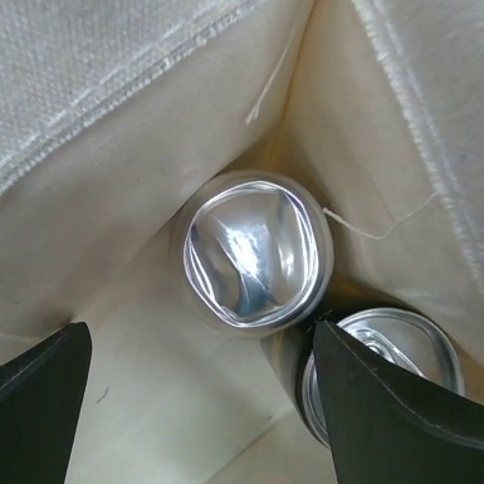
**Measure how far the can at (405, 337) is from the gripper's fingertips.**
67 mm

